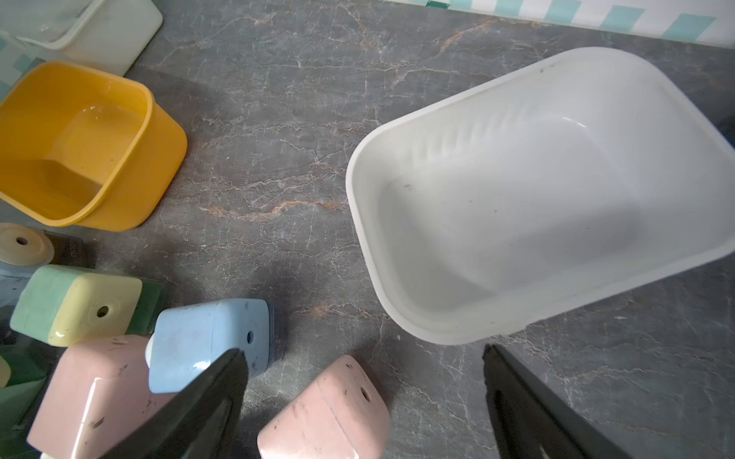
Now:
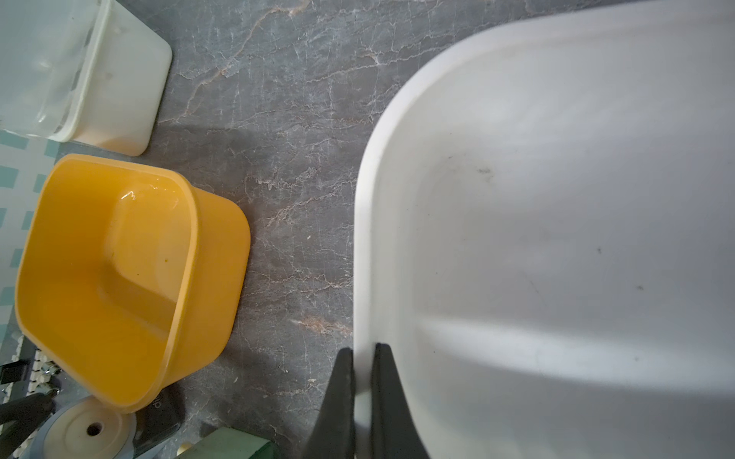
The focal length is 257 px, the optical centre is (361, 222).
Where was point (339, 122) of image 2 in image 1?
[267, 93]
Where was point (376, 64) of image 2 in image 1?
[298, 66]
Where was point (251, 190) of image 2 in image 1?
[196, 123]
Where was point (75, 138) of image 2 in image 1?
[65, 51]
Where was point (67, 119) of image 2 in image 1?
[64, 35]
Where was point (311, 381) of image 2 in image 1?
[203, 246]
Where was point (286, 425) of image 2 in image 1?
[176, 275]
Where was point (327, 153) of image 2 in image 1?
[255, 109]
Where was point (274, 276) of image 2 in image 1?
[196, 179]
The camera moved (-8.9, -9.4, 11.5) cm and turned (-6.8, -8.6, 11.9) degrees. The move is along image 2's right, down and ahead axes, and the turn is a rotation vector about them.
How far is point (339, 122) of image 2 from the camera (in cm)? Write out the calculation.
Same point in image 1: (267, 93)
Lens distortion: small, but non-square pixels can throw off triangulation
Depth by eye ≈ 22.3 cm
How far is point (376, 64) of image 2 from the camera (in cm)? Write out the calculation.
Same point in image 1: (298, 66)
Lens distortion: small, but non-square pixels can throw off triangulation
Depth by eye ≈ 21.7 cm
